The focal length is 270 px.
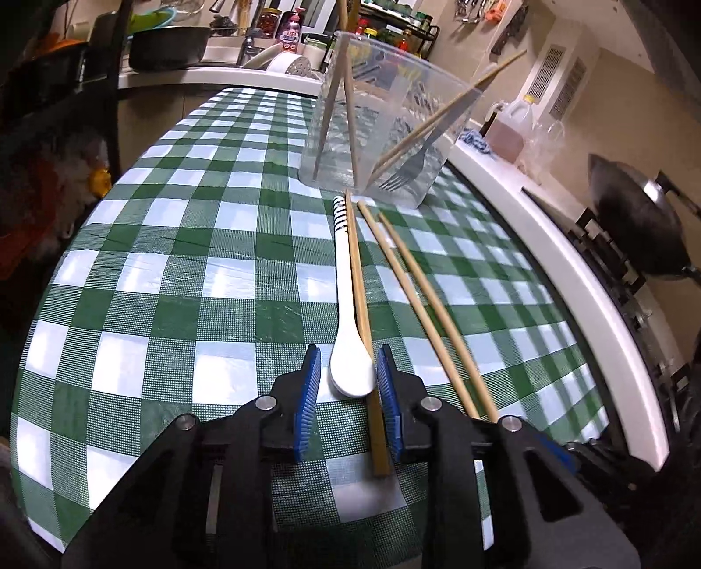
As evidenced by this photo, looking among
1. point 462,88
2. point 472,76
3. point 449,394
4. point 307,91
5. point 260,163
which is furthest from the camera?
point 472,76

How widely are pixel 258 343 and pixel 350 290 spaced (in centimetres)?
6.5

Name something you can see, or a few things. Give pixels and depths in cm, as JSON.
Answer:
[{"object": "checked tablecloth", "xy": [175, 280], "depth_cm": 13.2}]

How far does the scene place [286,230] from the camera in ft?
0.625

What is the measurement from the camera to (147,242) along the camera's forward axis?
139 millimetres

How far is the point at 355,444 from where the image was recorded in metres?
0.109

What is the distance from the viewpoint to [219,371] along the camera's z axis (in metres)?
0.111

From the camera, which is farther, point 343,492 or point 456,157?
point 456,157

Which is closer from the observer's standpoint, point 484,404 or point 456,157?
point 484,404

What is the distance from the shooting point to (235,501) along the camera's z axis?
4.1 centimetres

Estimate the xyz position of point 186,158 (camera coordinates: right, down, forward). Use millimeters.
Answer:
(-170, -130, 218)

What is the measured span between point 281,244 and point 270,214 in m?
0.036

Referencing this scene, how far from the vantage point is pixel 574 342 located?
23.3 cm

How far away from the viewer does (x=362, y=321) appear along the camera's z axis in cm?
15.4

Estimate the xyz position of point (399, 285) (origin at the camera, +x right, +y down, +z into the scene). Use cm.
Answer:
(3.4, 0.0, 19.1)

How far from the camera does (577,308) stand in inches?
9.19

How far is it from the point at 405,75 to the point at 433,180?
12.3 cm

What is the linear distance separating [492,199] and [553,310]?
0.651 ft
